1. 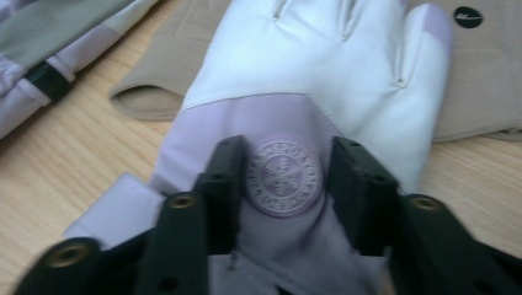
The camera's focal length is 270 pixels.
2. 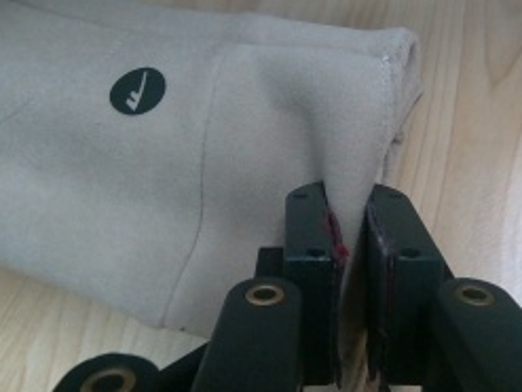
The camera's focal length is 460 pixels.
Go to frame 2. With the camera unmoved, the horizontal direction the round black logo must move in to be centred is right.
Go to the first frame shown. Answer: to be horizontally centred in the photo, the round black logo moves left.
